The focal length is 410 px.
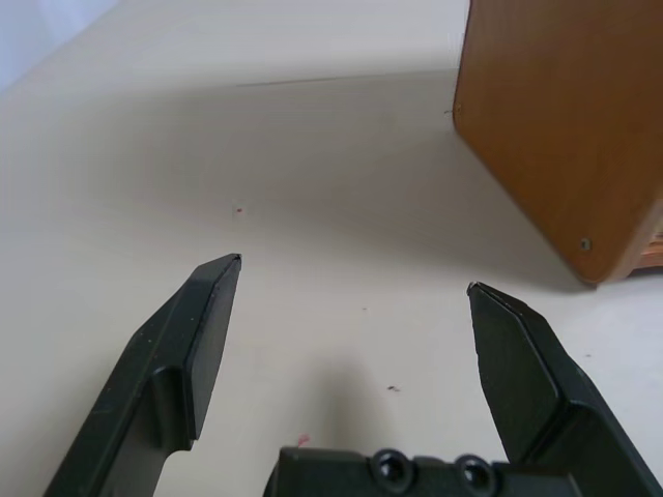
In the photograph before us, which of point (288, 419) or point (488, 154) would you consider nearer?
point (288, 419)

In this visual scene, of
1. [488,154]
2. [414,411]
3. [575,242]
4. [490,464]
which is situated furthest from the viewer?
[488,154]

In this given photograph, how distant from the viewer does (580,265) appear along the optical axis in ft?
0.566

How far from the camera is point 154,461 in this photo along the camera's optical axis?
0.068 metres

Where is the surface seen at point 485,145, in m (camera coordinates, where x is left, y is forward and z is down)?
(-0.089, 0.234, -0.061)

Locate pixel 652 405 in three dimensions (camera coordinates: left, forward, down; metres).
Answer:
(-0.108, 0.136, 0.052)

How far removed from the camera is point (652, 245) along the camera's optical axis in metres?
0.158

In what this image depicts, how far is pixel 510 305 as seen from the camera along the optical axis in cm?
8.8

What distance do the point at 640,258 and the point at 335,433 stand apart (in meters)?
0.136

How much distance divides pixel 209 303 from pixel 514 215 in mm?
175

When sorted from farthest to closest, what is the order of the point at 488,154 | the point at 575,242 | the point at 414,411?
the point at 488,154
the point at 575,242
the point at 414,411

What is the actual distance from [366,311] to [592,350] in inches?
3.36

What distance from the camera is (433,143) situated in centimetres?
25.7

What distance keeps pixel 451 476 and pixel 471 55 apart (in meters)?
0.231

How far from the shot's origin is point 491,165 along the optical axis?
231 millimetres

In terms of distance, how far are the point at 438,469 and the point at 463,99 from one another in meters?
0.236

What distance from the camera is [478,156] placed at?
0.244 metres

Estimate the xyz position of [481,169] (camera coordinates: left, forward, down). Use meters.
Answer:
(-0.087, 0.237, -0.047)

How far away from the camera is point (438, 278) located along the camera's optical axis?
17.8 cm

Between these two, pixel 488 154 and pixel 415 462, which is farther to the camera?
pixel 488 154

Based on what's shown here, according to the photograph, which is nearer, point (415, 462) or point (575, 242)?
point (415, 462)

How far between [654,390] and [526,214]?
0.310ft

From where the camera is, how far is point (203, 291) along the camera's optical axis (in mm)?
80
